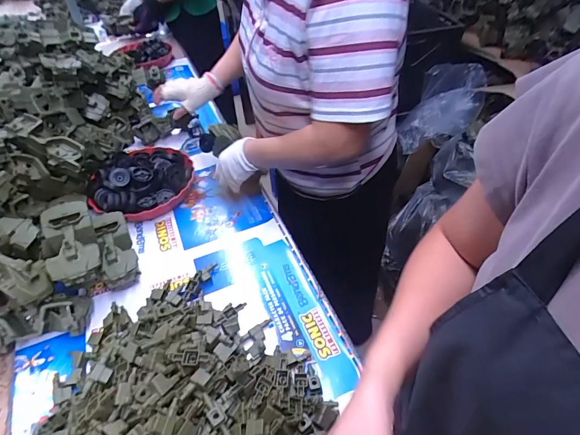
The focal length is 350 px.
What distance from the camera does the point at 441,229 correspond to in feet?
1.258

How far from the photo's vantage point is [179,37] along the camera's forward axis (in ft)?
4.999

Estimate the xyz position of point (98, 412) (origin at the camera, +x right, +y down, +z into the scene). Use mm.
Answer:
(-245, 249, 444)

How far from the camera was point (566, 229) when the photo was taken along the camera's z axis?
187 mm

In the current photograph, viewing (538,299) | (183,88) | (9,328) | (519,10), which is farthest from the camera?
(519,10)

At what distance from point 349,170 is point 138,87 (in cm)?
89.3

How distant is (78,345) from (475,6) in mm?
1533

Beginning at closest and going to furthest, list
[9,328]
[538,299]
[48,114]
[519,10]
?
[538,299] → [9,328] → [48,114] → [519,10]

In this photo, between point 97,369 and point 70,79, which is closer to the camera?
point 97,369

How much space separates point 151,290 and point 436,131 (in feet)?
3.445

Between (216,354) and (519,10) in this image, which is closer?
(216,354)

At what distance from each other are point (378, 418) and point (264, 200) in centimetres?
57.2

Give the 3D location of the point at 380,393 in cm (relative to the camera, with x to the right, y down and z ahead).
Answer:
(8.1, 15.8, 31.1)

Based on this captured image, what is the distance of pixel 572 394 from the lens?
0.176 meters

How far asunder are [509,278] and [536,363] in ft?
0.155

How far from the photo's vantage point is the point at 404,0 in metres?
0.440

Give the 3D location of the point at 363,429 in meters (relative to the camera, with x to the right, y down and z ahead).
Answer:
(0.062, 0.179, 0.292)

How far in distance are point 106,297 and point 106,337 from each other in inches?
3.54

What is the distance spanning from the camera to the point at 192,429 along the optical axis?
1.447ft

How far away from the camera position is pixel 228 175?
733 mm

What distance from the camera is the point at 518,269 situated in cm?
20.6

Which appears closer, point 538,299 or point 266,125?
point 538,299

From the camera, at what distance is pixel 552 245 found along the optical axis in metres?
0.193
